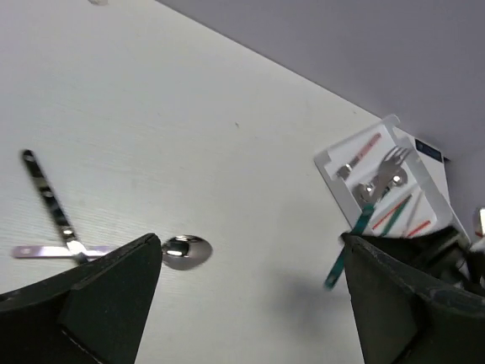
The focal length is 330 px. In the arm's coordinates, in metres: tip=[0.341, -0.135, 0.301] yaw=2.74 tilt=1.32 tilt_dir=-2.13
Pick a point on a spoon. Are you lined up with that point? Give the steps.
Spoon: pixel (186, 252)
Spot straight below the gripper: (122, 300)
Gap right in the picture ≈ 0.062 m
Gap up in the picture ≈ 0.061 m
Picture right, in the arm's axes = (cos(yaw), sin(yaw)) = (cos(2.74), sin(2.74)) = (-0.920, 0.391)
Picture up, in the arm's axes = (-sin(yaw), cos(yaw)) = (-0.391, -0.920)
Move = gap right × picture right + gap up × picture up = 0.062 × (-0.920, 0.391) + 0.061 × (-0.391, -0.920) = (-0.081, -0.032) m
Goal = tip + move = (0.341, -0.135) + (-0.081, -0.032) = (0.260, -0.167) m
Length of the move = √((-0.081)² + (-0.032)²) = 0.087 m
Lined up (within 0.02 m)? 0.087 ≥ 0.02, so no
